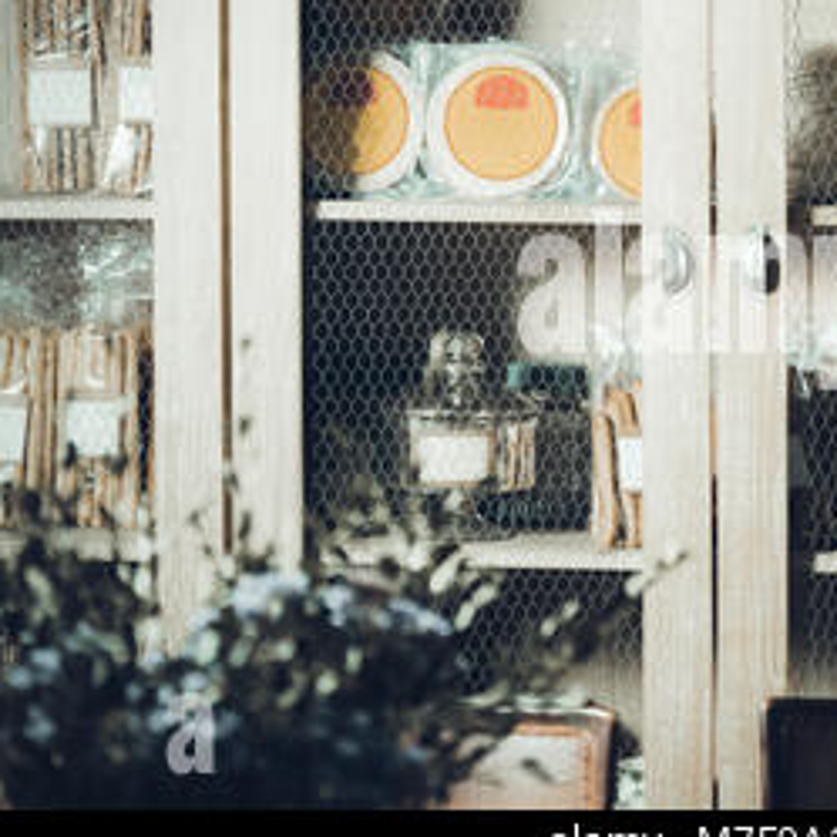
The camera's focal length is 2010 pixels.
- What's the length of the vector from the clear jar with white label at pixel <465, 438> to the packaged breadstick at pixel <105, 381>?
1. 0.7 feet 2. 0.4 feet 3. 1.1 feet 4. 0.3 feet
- 3
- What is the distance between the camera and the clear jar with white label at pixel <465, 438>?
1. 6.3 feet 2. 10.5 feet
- 1
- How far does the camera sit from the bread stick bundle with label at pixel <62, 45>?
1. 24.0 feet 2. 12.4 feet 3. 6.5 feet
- 3
